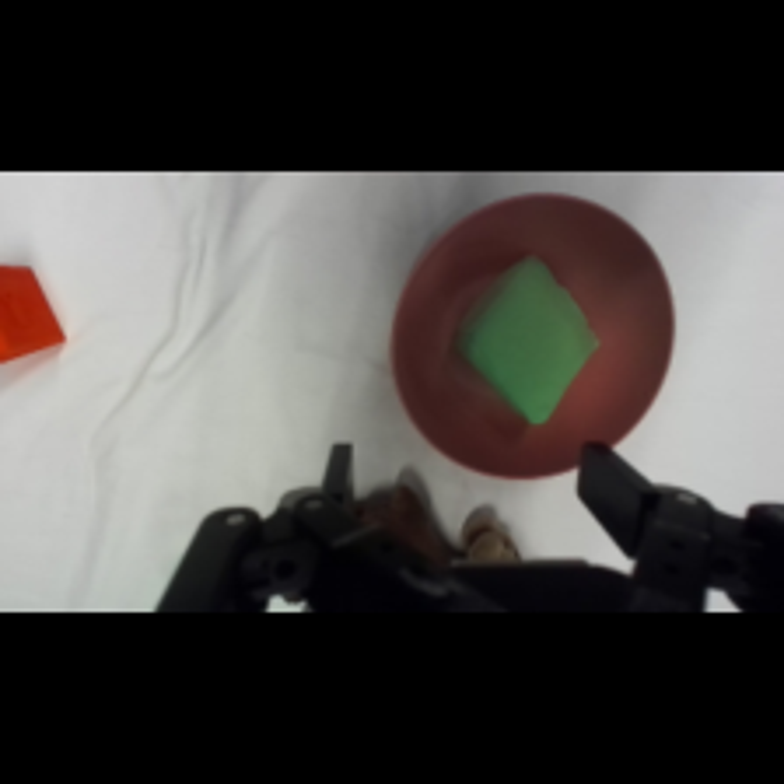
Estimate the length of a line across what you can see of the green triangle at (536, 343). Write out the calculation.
Actual size: about 7.8 cm
Opposite edges: (491, 298), (573, 380)
Size in the image = sqrt((573 - 491)^2 + (380 - 298)^2) = 116 px
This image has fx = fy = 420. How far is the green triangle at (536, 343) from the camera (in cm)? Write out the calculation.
Depth = focal length * actual size / size in the image = 420 * 7.8 / 116 = 28.2 cm
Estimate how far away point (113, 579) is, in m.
0.345
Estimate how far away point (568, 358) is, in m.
0.285
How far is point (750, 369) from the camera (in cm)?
33.1
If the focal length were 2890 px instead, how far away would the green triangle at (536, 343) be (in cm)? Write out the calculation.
Depth = focal length * actual size / size in the image = 2890 * 7.8 / 116 = 194.3 cm
